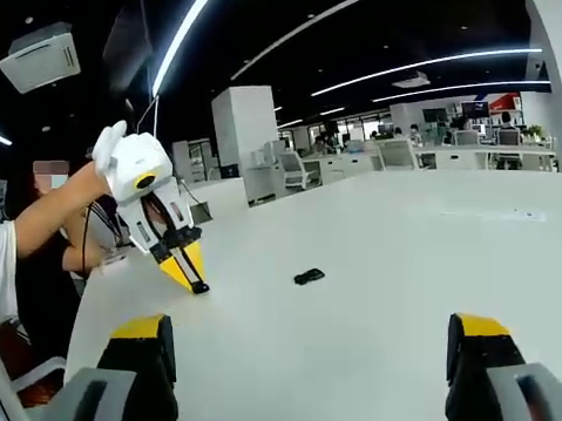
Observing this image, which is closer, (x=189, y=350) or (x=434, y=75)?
(x=189, y=350)

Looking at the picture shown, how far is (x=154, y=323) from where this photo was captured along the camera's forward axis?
9.5 centimetres

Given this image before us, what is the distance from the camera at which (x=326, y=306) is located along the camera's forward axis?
211 mm

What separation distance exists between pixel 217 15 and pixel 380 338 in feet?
10.815

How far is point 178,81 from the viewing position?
3643mm

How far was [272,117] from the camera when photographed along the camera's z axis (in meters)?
4.597

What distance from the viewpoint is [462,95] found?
373.9cm

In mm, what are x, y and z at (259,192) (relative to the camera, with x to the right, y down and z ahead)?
(-390, -322, 4494)

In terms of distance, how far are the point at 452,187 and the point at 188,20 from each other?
2.673m

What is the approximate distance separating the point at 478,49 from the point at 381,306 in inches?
204.28

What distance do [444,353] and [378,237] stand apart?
0.228 metres

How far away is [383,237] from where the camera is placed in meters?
0.330

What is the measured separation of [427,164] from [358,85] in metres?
2.944

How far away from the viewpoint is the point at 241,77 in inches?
164.24

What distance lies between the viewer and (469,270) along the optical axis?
0.192 metres

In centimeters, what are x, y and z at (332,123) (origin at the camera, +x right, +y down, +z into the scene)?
(99.4, -173.3, 459.3)

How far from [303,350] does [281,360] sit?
1.9cm

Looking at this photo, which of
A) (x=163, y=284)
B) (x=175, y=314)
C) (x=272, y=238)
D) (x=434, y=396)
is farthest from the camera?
(x=272, y=238)

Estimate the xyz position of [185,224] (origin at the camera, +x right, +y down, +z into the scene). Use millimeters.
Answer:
(-116, 17, 284)

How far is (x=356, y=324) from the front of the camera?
177mm

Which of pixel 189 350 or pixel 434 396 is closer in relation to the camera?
pixel 434 396

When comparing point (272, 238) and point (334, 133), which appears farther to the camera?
point (334, 133)

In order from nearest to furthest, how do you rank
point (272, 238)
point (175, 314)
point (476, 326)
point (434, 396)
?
point (476, 326) < point (434, 396) < point (175, 314) < point (272, 238)
